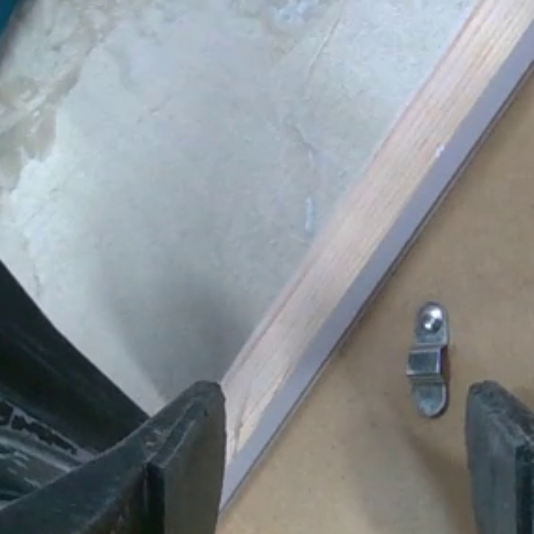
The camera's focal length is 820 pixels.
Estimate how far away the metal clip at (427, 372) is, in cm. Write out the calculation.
Actual size ≈ 2.3 cm
Edges: (427, 304), (427, 416)
Size in pixels = 416 − 304 = 112 px
Distance from the camera = focal length × actual size / size in pixels = 820 × 2.3 / 112 = 16.8 cm
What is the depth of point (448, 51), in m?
0.16
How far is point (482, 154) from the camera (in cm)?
16.2
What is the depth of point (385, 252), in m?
0.17
